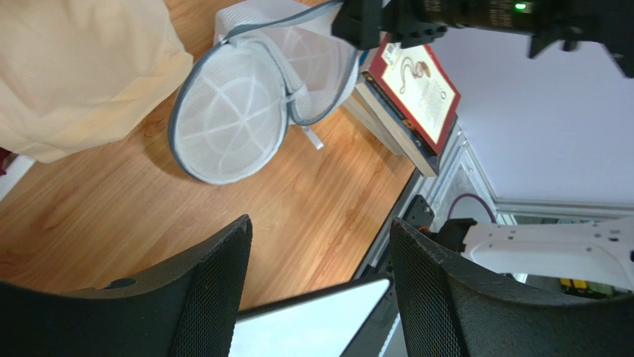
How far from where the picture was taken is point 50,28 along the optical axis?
0.723ft

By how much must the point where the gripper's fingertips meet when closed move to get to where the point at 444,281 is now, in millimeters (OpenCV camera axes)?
(32, 6, -68)

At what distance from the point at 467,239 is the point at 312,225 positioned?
8.85 inches

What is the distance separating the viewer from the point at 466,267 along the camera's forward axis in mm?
89

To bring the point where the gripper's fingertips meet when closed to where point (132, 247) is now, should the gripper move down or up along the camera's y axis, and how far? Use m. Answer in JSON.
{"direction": "down", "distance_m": 0.050}

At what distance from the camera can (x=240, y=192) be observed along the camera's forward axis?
0.409m

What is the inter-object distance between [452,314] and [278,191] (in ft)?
1.242

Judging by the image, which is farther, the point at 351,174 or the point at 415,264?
the point at 351,174

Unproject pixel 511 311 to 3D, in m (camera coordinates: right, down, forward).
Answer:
(0.032, 0.022, 0.053)

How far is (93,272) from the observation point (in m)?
0.314

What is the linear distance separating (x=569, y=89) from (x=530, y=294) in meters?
0.632

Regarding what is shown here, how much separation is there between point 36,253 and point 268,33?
0.307 metres

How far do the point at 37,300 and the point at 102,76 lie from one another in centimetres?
23.0

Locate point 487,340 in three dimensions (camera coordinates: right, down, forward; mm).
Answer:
(32, 30, 61)

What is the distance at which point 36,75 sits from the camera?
0.672ft

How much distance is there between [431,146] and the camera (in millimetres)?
511

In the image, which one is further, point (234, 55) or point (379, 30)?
point (234, 55)

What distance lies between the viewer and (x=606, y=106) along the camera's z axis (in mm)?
528

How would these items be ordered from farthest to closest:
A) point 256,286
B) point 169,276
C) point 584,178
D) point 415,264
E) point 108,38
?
point 584,178, point 256,286, point 108,38, point 415,264, point 169,276

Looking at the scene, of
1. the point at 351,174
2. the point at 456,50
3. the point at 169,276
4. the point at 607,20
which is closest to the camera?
the point at 169,276

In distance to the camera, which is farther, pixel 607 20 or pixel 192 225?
pixel 192 225

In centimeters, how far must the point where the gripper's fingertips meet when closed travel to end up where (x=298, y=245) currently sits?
32.3

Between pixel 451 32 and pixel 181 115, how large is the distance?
1.639ft

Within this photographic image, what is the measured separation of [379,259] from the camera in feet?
1.853

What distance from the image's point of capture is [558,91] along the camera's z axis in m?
0.551

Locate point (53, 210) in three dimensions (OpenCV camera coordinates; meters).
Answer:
(-0.249, 0.027, 0.296)

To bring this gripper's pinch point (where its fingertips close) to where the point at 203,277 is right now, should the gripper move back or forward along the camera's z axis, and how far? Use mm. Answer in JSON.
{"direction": "back", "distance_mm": 62}
